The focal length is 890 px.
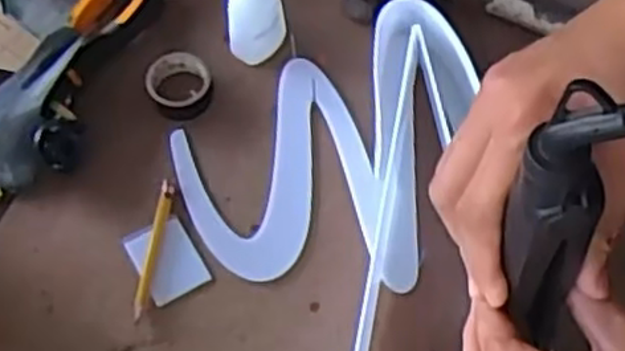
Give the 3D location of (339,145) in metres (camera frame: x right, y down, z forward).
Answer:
(0.019, -0.021, 0.617)

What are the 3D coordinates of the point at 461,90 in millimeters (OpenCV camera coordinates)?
(104, -59, 621)

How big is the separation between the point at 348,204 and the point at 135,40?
8.07 inches

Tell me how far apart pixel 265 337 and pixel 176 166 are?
0.135m

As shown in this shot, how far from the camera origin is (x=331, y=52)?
0.660m

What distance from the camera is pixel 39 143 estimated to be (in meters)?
0.595

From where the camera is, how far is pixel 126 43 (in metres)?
0.661

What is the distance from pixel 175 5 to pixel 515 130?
1.274 feet

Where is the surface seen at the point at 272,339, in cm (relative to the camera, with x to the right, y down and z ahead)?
(-2.5, 10.2, 55.2)

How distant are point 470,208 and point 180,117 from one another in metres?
0.308

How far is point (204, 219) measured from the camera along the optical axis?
58.9 cm

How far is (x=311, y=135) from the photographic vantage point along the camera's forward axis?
0.624 m

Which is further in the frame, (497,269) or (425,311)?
(425,311)

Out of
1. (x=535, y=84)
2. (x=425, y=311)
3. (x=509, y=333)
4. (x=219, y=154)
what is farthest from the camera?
(x=219, y=154)

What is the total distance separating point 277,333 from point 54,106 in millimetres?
219

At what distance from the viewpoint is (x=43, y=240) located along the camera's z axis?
584 millimetres

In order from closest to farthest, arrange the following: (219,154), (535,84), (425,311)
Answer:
(535,84) < (425,311) < (219,154)

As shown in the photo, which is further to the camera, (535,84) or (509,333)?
(509,333)

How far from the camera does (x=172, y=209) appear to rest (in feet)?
1.942

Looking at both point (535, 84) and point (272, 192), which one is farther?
point (272, 192)

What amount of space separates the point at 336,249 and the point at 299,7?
20.4cm

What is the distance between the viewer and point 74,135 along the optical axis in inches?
23.81

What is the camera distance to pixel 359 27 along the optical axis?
66.2 cm
